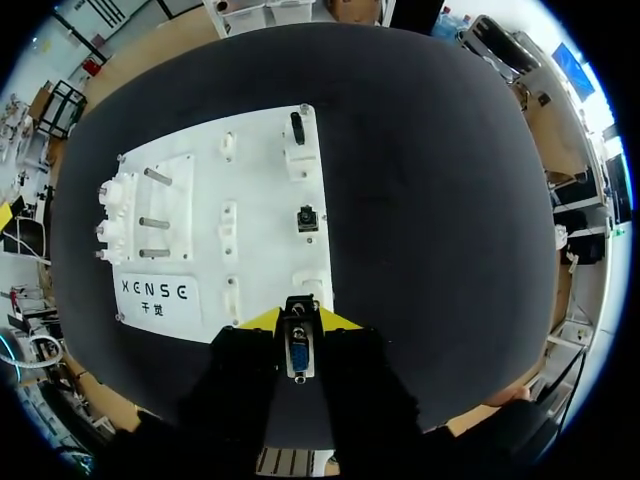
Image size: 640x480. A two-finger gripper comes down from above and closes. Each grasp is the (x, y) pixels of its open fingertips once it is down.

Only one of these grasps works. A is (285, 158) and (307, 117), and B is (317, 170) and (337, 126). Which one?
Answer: A

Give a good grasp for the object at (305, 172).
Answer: [[270, 140], [328, 144]]

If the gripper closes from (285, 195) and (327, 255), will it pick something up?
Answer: Yes

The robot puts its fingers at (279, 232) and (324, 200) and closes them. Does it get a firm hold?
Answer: Yes

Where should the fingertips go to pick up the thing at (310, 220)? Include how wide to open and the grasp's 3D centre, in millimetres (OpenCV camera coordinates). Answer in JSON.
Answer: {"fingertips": [[286, 222], [329, 221]], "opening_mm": 38, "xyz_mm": [0, -10, 189]}

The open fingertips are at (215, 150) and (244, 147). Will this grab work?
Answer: Yes

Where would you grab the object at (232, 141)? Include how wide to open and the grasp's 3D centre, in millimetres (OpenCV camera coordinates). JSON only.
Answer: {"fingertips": [[215, 148], [245, 149]], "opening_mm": 36, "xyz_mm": [-83, -90, 201]}

